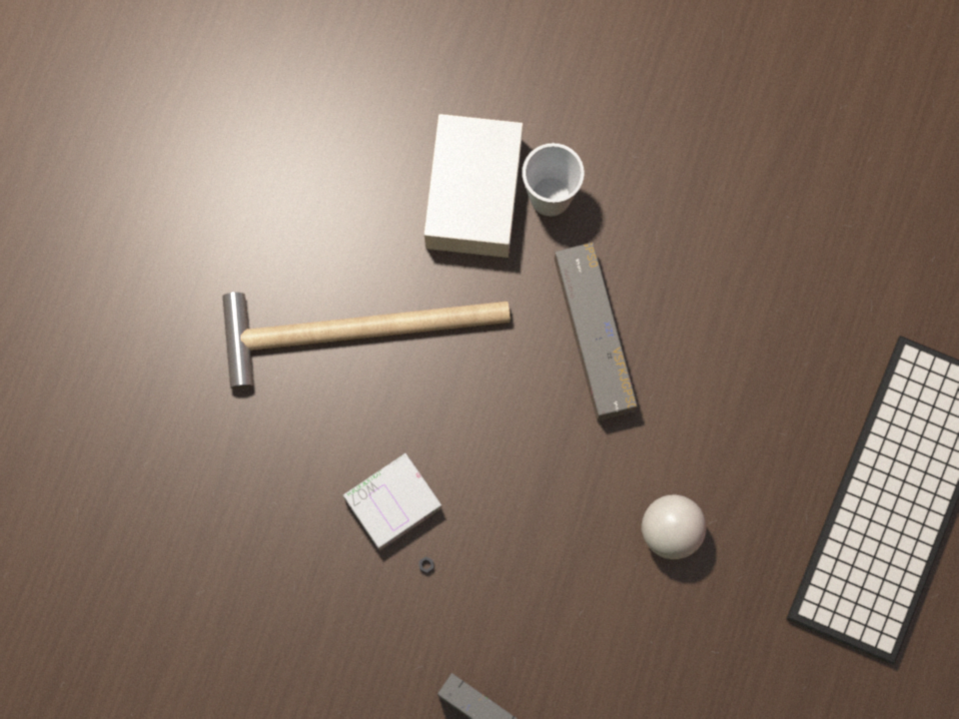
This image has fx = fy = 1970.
The camera sees the hammer at (338, 330) at a depth of 2.29 m.
The 3D distance between the ball at (673, 526) and the box at (473, 186) comes to 0.46 m.
Along the camera's viewing axis, the keyboard at (888, 508) is 2.25 m out.
distance from the hammer at (338, 330) to the keyboard at (888, 508) is roughly 0.66 m
